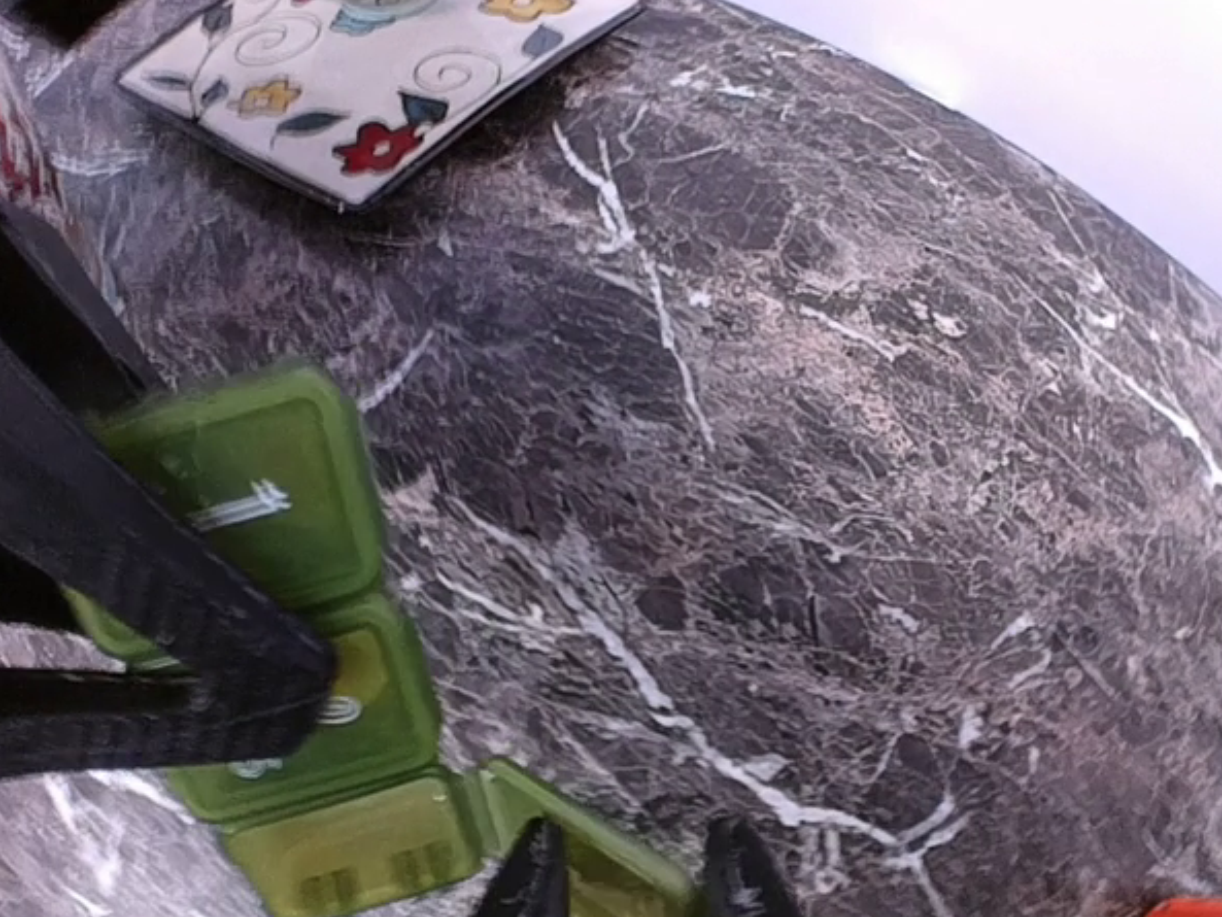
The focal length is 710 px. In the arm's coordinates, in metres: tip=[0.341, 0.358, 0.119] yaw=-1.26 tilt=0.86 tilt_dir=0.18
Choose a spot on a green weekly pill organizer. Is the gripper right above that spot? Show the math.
Green weekly pill organizer: pixel (353, 825)
Going straight down, the gripper lands at: (636, 846)
Gap right in the picture ≈ -0.041 m
Gap up in the picture ≈ 0.002 m
Picture right, in the arm's axes = (cos(yaw), sin(yaw)) = (cos(-1.26), sin(-1.26)) = (0.306, -0.952)
Picture up, in the arm's axes = (-sin(yaw), cos(yaw)) = (0.952, 0.306)
Move = gap right · picture right + gap up · picture up = -0.041 · (0.306, -0.952) + 0.002 · (0.952, 0.306) = (-0.011, 0.040) m
Goal = tip + move = (0.341, 0.358) + (-0.011, 0.040) = (0.330, 0.398) m
Length of the move = √((-0.011)² + 0.040²) = 0.041 m
Lined up (within 0.02 m)? 0.041 ≥ 0.02, so no
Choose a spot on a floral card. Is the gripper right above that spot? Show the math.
Floral card: pixel (338, 89)
Going straight down, the gripper lands at: (636, 846)
Gap right in the picture ≈ -0.124 m
Gap up in the picture ≈ 0.288 m
Picture right, in the arm's axes = (cos(yaw), sin(yaw)) = (cos(-1.26), sin(-1.26)) = (0.306, -0.952)
Picture up, in the arm's axes = (-sin(yaw), cos(yaw)) = (0.952, 0.306)
Move = gap right · picture right + gap up · picture up = -0.124 · (0.306, -0.952) + 0.288 · (0.952, 0.306) = (0.236, 0.206) m
Goal = tip + move = (0.341, 0.358) + (0.236, 0.206) = (0.577, 0.564) m
Length of the move = √(0.236² + 0.206²) = 0.313 m
Lined up (within 0.02 m)? 0.313 ≥ 0.02, so no
